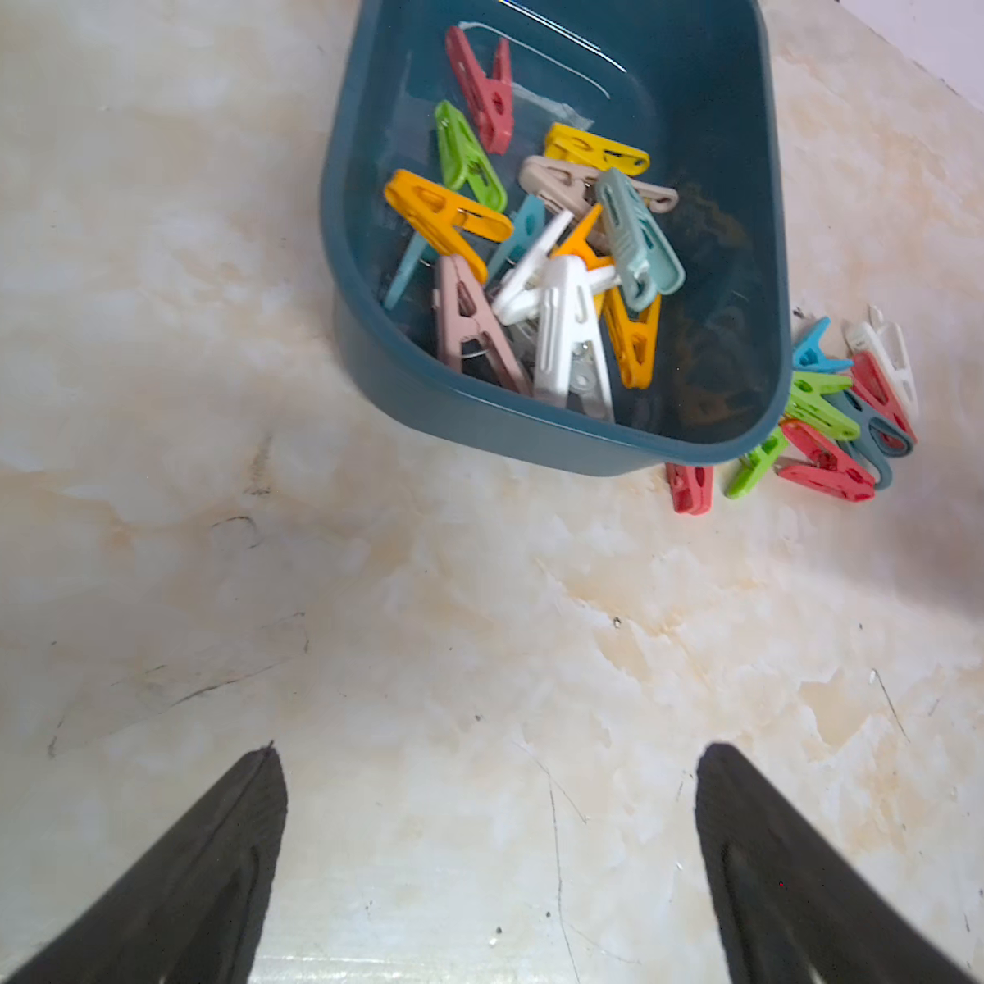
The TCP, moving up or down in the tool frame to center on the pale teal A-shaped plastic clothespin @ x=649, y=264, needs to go 0.058 m up.
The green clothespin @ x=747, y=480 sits 0.203 m from the gripper's fingertips.
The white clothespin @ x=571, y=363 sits 0.141 m from the gripper's fingertips.
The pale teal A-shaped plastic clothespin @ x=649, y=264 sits 0.205 m from the gripper's fingertips.
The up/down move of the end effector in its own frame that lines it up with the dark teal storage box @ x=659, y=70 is 0.134 m up.
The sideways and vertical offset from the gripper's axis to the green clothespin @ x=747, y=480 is 0.122 m right and 0.026 m down.
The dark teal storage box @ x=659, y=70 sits 0.320 m from the gripper's fingertips.
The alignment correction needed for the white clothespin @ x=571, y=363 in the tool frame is 0.034 m right and 0.032 m up.
